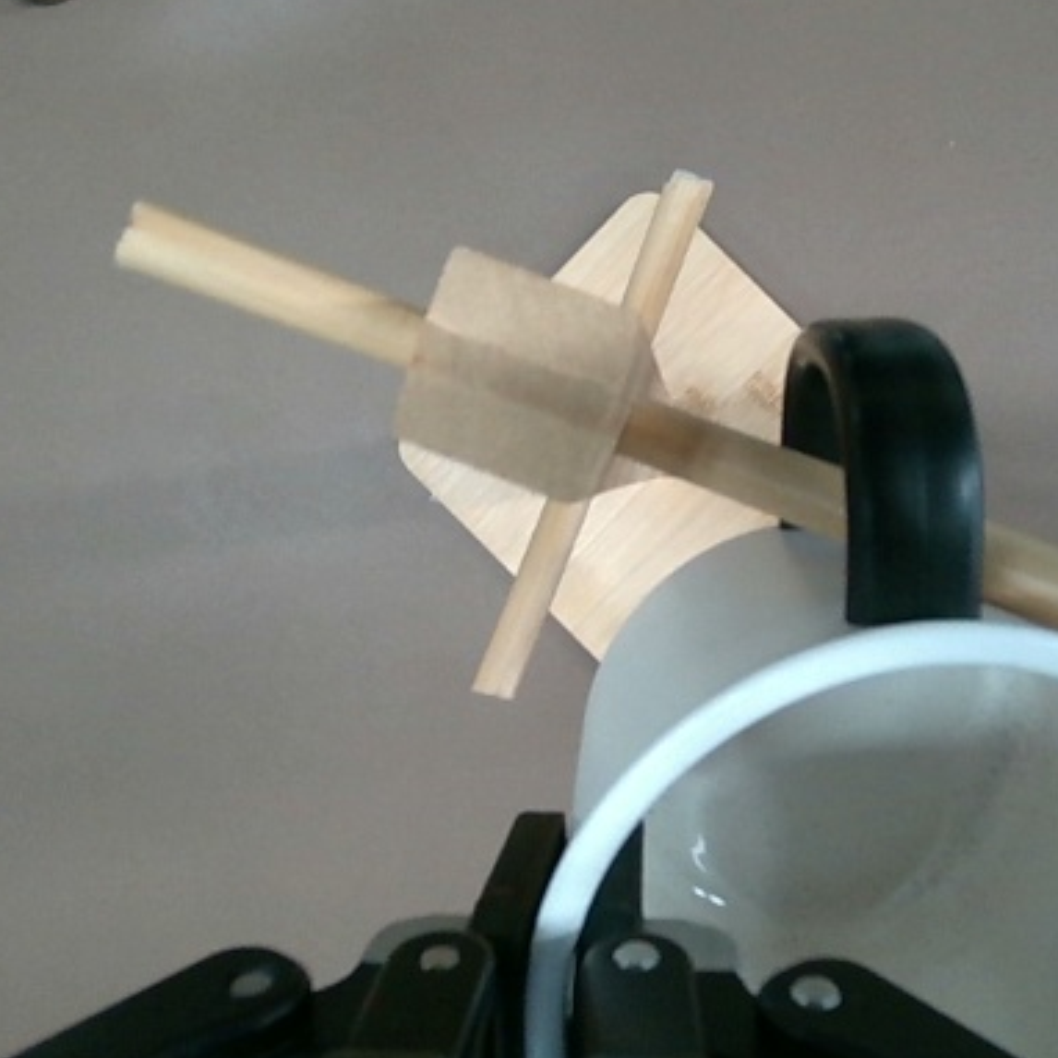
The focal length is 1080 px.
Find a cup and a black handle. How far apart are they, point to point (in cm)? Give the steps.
Cup: at (962, 912), depth ≈ 18.9 cm
Black handle: at (884, 455), depth ≈ 12.0 cm
Offset in the image plane ≈ 8.3 cm
Depth offset = 18.9 - 12.0 = 6.9 cm
Distance = √(offset in the image plane² + depth offset²) = √(8.3² + 6.9²) = 10.8 cm
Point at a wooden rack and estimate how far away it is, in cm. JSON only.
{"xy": [533, 372], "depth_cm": 13.2}
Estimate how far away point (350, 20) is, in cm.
47.3
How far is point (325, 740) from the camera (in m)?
0.485
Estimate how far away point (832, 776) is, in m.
0.197
